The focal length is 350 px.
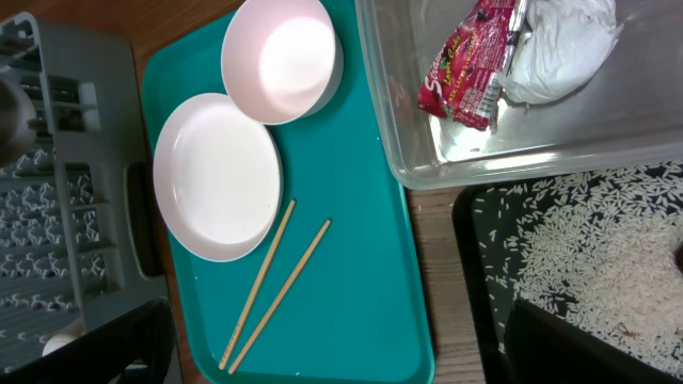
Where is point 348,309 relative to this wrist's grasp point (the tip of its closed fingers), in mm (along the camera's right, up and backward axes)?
(10, -86, -255)

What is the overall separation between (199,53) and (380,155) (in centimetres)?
25.3

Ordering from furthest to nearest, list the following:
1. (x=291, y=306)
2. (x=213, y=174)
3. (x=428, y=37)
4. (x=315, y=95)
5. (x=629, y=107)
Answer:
(x=213, y=174)
(x=291, y=306)
(x=315, y=95)
(x=428, y=37)
(x=629, y=107)

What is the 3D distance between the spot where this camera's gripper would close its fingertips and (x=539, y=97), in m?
0.228

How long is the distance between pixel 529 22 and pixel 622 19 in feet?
0.220

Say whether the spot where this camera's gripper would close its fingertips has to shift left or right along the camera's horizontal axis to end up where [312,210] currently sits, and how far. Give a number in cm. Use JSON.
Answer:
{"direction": "left", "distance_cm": 2.7}

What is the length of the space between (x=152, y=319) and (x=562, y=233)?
282 mm

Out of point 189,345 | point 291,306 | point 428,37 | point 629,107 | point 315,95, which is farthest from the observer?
point 189,345

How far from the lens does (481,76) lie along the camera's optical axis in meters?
0.260

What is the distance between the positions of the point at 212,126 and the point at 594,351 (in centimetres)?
40.0

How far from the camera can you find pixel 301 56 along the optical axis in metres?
0.338

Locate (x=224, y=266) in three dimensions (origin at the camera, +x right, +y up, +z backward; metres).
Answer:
(-0.137, -0.091, -0.417)

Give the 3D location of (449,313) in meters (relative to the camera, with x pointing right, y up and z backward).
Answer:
(0.099, -0.109, -0.306)

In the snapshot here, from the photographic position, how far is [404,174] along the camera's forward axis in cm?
21.2

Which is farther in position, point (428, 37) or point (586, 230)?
point (428, 37)

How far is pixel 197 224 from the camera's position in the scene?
0.426m

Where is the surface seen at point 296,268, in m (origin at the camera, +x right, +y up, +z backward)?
(-0.045, -0.083, -0.370)

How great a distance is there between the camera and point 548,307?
10.70 inches

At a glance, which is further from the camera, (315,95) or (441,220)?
(315,95)

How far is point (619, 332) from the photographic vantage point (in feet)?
0.825

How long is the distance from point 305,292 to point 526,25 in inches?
12.12

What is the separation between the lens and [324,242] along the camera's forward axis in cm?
35.5

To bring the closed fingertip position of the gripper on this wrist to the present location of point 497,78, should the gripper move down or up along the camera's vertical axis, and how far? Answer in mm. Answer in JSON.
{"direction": "up", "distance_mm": 117}

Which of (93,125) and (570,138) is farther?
(93,125)

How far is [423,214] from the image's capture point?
309mm

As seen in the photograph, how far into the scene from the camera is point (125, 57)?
432 mm
